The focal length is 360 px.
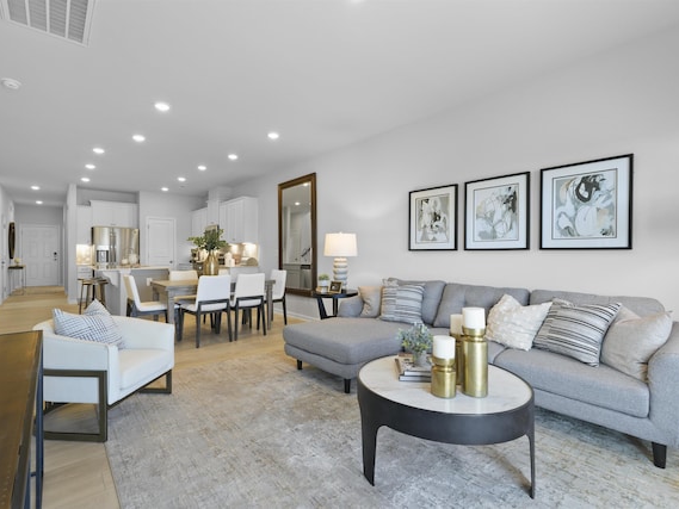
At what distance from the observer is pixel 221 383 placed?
3202mm

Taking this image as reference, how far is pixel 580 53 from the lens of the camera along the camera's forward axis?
9.80 feet

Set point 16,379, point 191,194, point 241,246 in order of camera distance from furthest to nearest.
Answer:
point 191,194 → point 241,246 → point 16,379

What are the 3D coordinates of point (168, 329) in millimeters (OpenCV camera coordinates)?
(-1343, 591, 2826)

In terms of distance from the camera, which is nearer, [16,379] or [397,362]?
[16,379]

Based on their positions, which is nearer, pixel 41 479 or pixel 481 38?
pixel 41 479

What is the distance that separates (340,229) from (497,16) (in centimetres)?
340

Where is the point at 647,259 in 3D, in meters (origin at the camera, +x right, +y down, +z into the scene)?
(2.31, 0.04, 2.78)

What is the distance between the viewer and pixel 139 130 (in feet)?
14.9

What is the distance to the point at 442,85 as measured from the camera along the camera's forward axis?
11.4 ft

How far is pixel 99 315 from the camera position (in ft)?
8.61

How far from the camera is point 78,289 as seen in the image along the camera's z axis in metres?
8.29

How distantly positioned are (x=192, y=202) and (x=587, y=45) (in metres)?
8.82

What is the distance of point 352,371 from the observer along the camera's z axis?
2966mm

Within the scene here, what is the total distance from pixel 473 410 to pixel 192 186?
26.3 feet

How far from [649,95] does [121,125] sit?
525 centimetres

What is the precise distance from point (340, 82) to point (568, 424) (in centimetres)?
328

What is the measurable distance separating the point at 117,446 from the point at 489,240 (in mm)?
3506

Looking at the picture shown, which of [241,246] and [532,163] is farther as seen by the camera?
[241,246]

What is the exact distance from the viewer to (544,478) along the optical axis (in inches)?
74.9

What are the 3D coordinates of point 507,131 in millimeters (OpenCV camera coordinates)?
(1641, -1200, 3586)

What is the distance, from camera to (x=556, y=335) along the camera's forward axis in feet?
8.51

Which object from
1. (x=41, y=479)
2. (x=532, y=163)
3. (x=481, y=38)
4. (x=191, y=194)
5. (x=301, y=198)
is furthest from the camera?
(x=191, y=194)
